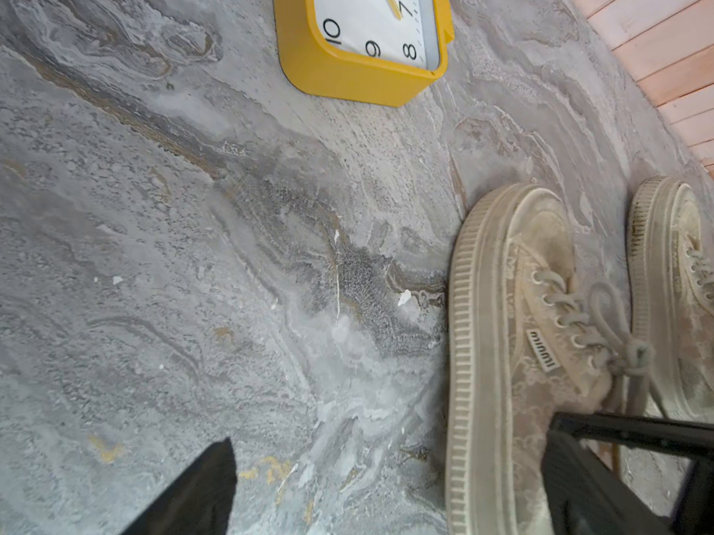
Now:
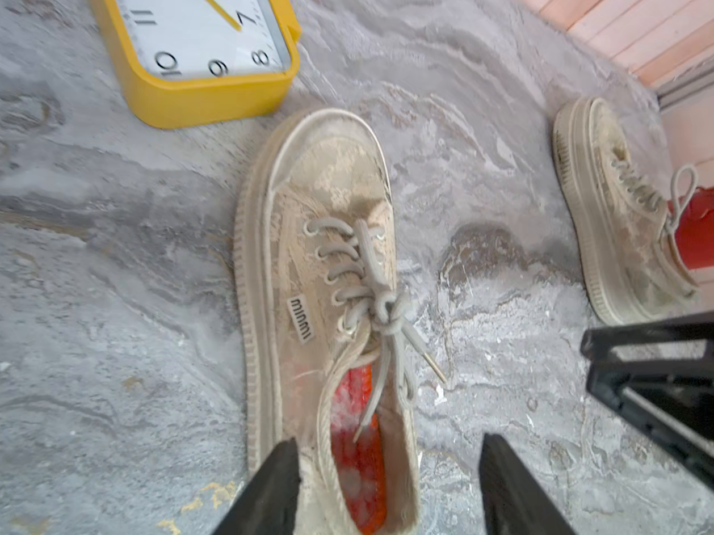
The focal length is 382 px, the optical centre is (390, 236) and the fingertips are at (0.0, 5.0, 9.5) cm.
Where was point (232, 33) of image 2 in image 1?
[391, 19]
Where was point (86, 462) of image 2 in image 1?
[166, 400]
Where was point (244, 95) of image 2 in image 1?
[389, 82]
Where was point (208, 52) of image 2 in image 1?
[367, 31]
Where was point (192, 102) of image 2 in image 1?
[343, 75]
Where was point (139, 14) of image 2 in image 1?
out of view
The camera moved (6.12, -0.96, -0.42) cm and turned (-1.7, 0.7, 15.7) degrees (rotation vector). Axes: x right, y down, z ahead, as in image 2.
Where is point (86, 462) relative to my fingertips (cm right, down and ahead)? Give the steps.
In image 1: (166, 400)
Lens distortion: small
Corrected for the turn = (166, 400) rotated by (1.7, -0.7, -15.7) degrees = (214, 442)
Shift in x = 214 − 86 = 128 px
Pixels from centre = 214 − 390 = -176 px
Depth = (focal length × move right − pixels from centre × move ahead) ÷ shift = (382 × 6.12 − (-176) × (-0.42)) ÷ 128 = (2337.84 − 73.92) ÷ 128 = 2263.92 ÷ 128 = 17.7 cm
Right of the camera ≈ -14.1 cm
Down from the camera ≈ 9.8 cm
From the fingertips = (right, down, depth) − fingertips = (-14.1, 9.8, 17.7) − (0.0, 5.0, 9.5) = (-14.1, 4.8, 8.2) cm
Would closing now pinch that exact spot? no
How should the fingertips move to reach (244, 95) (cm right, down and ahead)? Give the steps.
In image 1: (389, 82)
Lens distortion: small
Corrected for the turn = (389, 82) rotated by (1.7, -0.7, -15.7) degrees = (341, 75)
Shift in x = 341 − 244 = 97 px
Pixels from centre = 341 − 390 = -49 px
Depth = (focal length × move right − pixels from centre × move ahead) ÷ shift = (382 × 6.12 − (-49) × (-0.42)) ÷ 97 = (2337.84 − 20.58) ÷ 97 = 2317.26 ÷ 97 = 23.9 cm
Right of the camera ≈ -9.1 cm
Down from the camera ≈ -8.3 cm
From the fingertips = (right, down, depth) − fingertips = (-9.1, -8.3, 23.9) − (0.0, 5.0, 9.5) = (-9.1, -13.3, 14.4) cm
Would closing now pinch that exact spot? no
